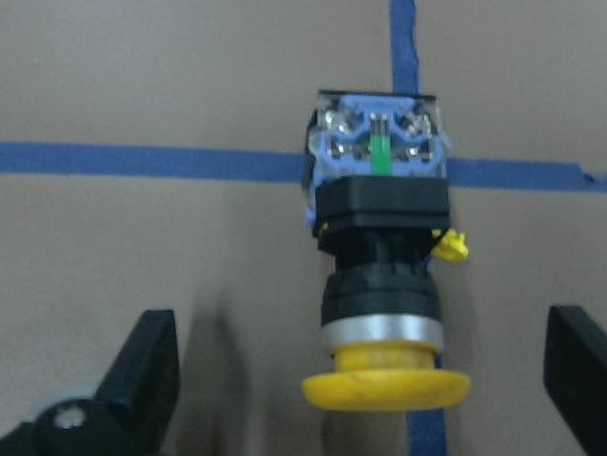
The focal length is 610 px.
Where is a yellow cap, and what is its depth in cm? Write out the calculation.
Pixel: (381, 375)
Edge pixels: (314, 376), (467, 376)
Size in the image = 467 − 314 = 153 px
True size ≈ 3.3 cm
Distance = focal length × true size / size in the image = 610 × 3.3 / 153 = 13.2 cm
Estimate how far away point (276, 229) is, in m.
0.176
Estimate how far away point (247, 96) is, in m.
0.194
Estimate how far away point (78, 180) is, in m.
0.177
